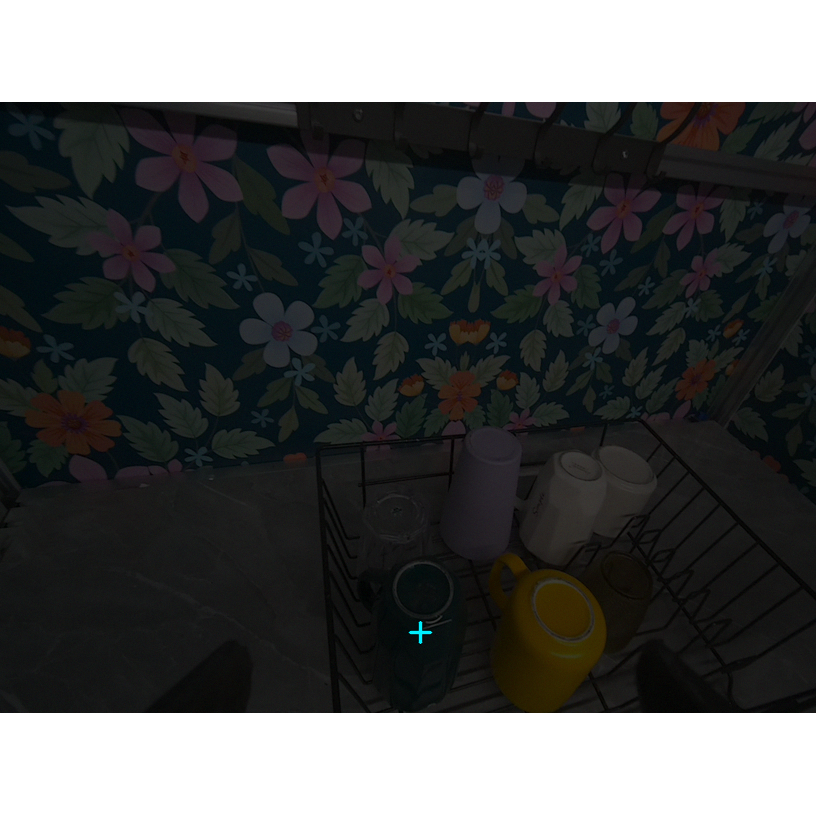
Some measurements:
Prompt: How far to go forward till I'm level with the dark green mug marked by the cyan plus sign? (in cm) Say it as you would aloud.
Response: Thirteen centimetres

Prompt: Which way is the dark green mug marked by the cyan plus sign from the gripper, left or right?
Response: Left

